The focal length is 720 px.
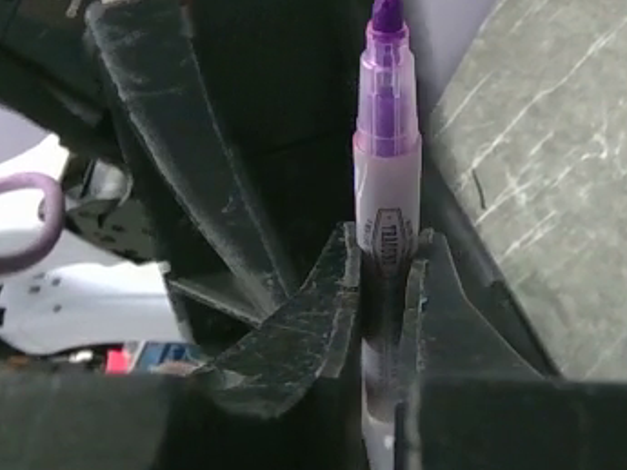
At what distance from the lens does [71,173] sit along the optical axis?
34.9cm

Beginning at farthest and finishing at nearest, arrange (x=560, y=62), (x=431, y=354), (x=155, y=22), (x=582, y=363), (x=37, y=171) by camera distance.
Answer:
(x=560, y=62), (x=582, y=363), (x=37, y=171), (x=155, y=22), (x=431, y=354)

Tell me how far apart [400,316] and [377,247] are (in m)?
0.03

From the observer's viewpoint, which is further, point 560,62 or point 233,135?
point 560,62

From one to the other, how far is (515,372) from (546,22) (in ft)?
1.78

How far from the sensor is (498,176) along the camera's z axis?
1.833 ft

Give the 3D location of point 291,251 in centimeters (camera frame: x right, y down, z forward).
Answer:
(-0.5, 0.4, 17.0)

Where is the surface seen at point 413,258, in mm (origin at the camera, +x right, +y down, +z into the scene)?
(18, 4, 126)

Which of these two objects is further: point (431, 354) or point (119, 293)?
point (119, 293)

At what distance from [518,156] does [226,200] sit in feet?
1.36

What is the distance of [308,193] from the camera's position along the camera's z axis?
0.583 feet

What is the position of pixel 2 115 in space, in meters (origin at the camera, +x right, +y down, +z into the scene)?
(-0.280, -0.111, 0.686)

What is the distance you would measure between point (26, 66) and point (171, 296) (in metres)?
0.10

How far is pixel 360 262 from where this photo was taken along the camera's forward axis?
124 mm

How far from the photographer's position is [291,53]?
0.18 metres

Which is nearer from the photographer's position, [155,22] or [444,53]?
[155,22]

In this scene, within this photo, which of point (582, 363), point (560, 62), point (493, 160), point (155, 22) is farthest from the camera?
point (493, 160)

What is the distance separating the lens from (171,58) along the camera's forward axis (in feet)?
0.56

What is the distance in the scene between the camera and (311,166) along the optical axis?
7.03 inches

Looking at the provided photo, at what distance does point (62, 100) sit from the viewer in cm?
26.2

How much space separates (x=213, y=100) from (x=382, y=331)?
85mm

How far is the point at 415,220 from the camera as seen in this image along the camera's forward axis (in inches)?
4.82

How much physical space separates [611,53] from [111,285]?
36.8cm
